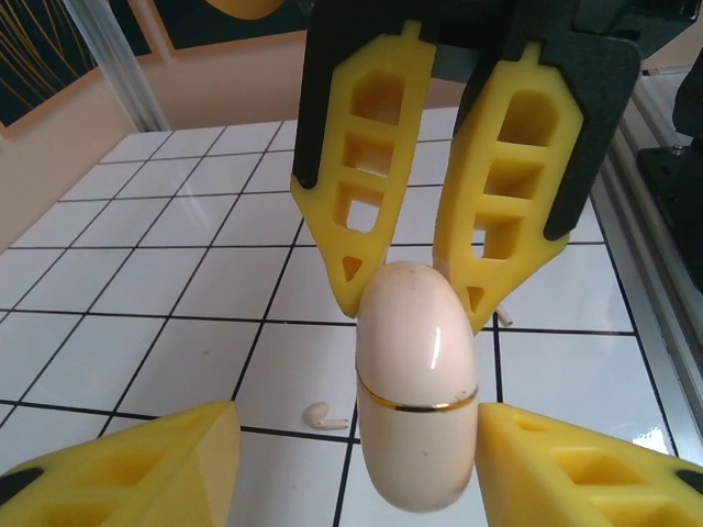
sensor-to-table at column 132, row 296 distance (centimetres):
44.9
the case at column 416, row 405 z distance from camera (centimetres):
7.6
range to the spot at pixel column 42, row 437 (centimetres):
34.5
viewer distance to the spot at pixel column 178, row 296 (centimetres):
43.6
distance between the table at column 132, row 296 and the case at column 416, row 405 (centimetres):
44.2
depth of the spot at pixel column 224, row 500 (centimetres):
8.2
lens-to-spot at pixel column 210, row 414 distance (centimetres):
8.2
